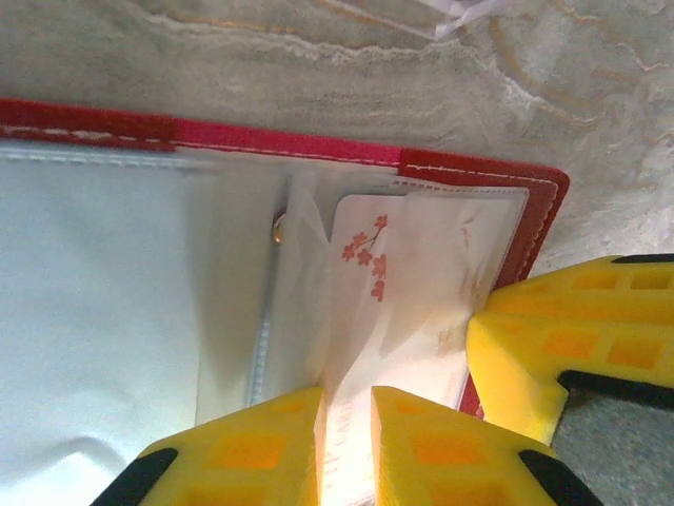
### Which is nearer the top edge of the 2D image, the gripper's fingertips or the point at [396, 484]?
the gripper's fingertips

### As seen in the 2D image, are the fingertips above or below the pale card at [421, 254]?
below

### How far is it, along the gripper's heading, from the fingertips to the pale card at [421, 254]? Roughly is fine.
about 2cm

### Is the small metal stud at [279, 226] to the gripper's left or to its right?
left

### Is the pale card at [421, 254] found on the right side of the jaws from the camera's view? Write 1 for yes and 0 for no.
1

